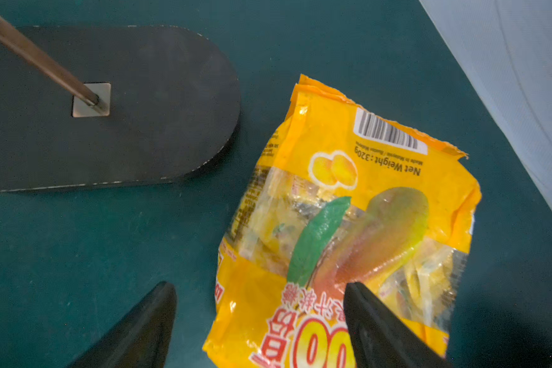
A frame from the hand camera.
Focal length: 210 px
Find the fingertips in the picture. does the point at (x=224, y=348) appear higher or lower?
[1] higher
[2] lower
2
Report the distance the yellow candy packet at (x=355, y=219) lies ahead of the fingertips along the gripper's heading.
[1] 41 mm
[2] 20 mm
1
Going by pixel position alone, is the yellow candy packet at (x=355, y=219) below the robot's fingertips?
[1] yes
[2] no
2
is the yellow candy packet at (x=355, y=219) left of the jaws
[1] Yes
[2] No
2
